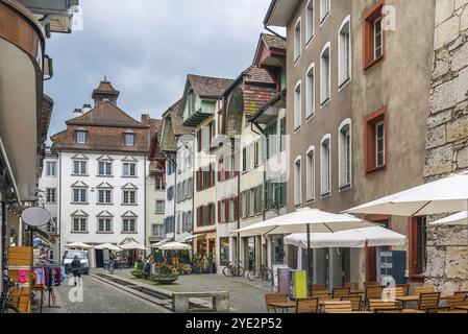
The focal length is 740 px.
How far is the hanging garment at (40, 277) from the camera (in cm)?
1665.6
